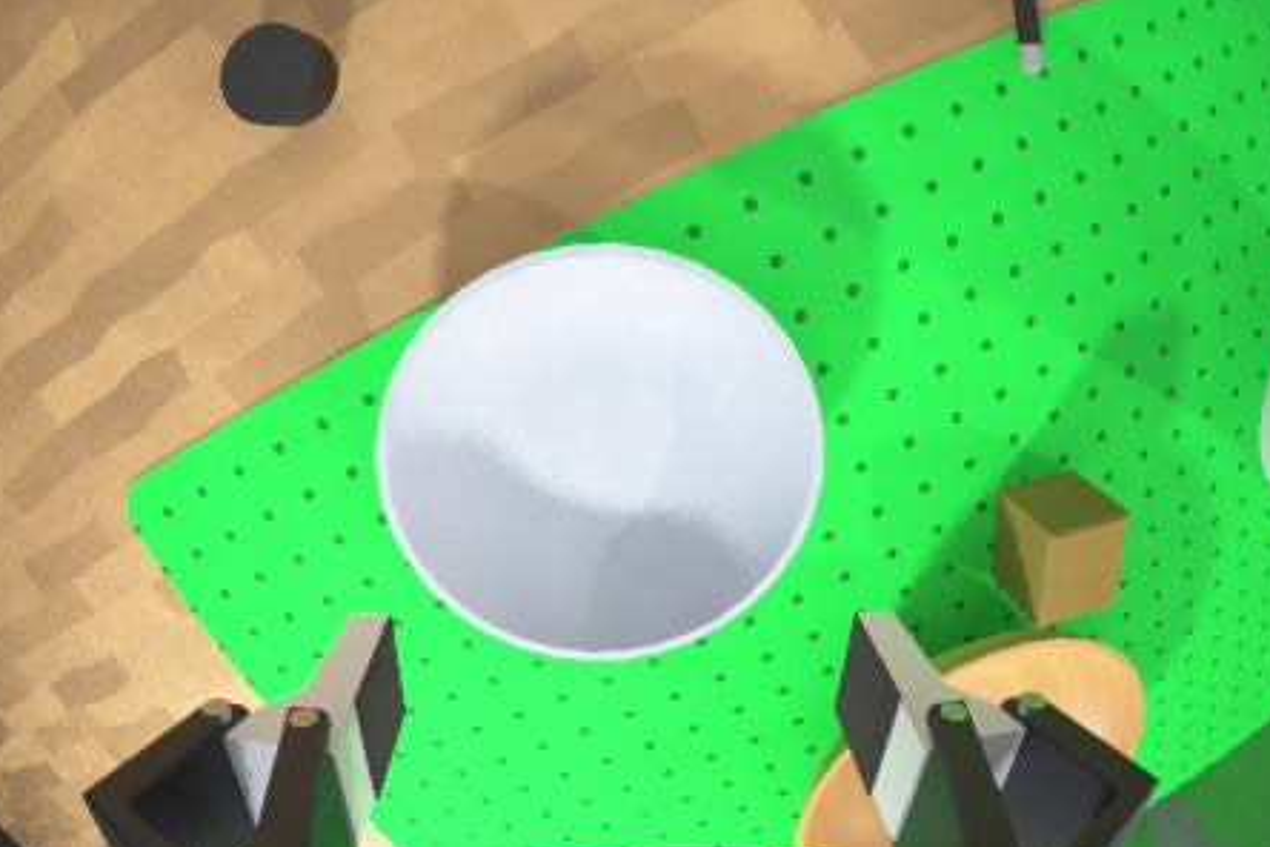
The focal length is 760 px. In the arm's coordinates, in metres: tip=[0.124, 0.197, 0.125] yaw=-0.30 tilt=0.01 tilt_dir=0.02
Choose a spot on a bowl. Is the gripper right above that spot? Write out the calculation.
Bowl: pixel (599, 450)
Spot straight below the gripper: (610, 481)
Gap right in the image ≈ -0.003 m
Gap up in the image ≈ 0.010 m
Image right, in the arm's axes = (cos(yaw), sin(yaw)) = (cos(-0.30), sin(-0.30)) = (0.955, -0.296)
Image up, in the arm's axes = (-sin(yaw), cos(yaw)) = (0.296, 0.955)
Move = gap right × image right + gap up × image up = -0.003 × (0.955, -0.296) + 0.010 × (0.296, 0.955) = (0.000, 0.010) m
Goal = tip + move = (0.124, 0.197) + (0.000, 0.010) = (0.124, 0.207) m
Distance to move = √(0.000² + 0.010²) = 0.010 m
Lined up (within 0.02 m)? 0.010 < 0.02, so yes
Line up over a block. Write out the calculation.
Block: pixel (1056, 545)
Spot straight below the gripper: (610, 481)
Gap right in the image ≈ 0.135 m
Gap up in the image ≈ -0.010 m
Image right, in the arm's axes = (cos(yaw), sin(yaw)) = (cos(-0.30), sin(-0.30)) = (0.955, -0.296)
Image up, in the arm's axes = (-sin(yaw), cos(yaw)) = (0.296, 0.955)
Move = gap right × image right + gap up × image up = 0.135 × (0.955, -0.296) + (-0.010) × (0.296, 0.955) = (0.126, -0.050) m
Goal = tip + move = (0.124, 0.197) + (0.126, -0.050) = (0.250, 0.147) m
Distance to move = √(0.126² + (-0.050)²) = 0.136 m
Lined up before the move (within 0.02 m)? 0.136 ≥ 0.02, so no
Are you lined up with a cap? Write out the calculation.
Cap: pixel (278, 75)
Spot straight below the gripper: (610, 481)
Gap right in the image ≈ -0.087 m
Gap up in the image ≈ 0.120 m
Image right, in the arm's axes = (cos(yaw), sin(yaw)) = (cos(-0.30), sin(-0.30)) = (0.955, -0.296)
Image up, in the arm's axes = (-sin(yaw), cos(yaw)) = (0.296, 0.955)
Move = gap right × image right + gap up × image up = -0.087 × (0.955, -0.296) + 0.120 × (0.296, 0.955) = (-0.048, 0.140) m
Goal = tip + move = (0.124, 0.197) + (-0.048, 0.140) = (0.076, 0.337) m
Distance to move = √((-0.048)² + 0.140²) = 0.148 m
Lined up (within 0.02 m)? 0.148 ≥ 0.02, so no
